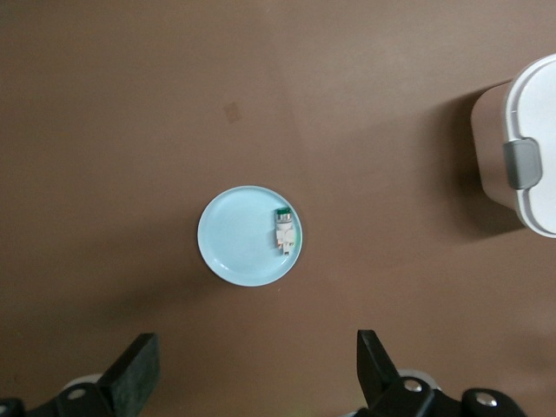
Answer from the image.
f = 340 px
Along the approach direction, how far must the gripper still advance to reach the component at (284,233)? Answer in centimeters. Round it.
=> 41
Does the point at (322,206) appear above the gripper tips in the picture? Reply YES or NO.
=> YES
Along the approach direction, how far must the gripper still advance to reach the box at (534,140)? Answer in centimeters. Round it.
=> 27
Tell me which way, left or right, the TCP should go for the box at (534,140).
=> right
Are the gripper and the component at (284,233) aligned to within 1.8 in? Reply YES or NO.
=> YES
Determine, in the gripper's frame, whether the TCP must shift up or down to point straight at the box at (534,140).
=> up
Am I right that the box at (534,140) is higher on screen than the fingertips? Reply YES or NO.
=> YES
